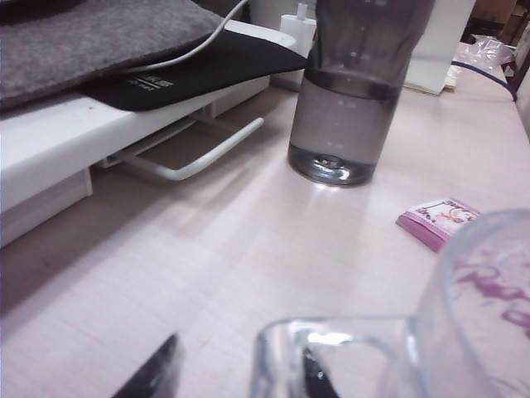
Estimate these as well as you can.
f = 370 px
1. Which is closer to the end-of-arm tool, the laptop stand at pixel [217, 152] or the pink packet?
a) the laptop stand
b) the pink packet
a) the laptop stand
